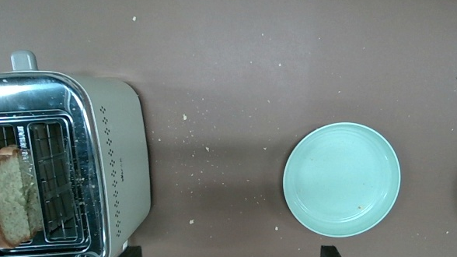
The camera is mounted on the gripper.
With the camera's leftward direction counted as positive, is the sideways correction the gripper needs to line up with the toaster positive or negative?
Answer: positive
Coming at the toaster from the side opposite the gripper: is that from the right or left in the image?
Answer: left
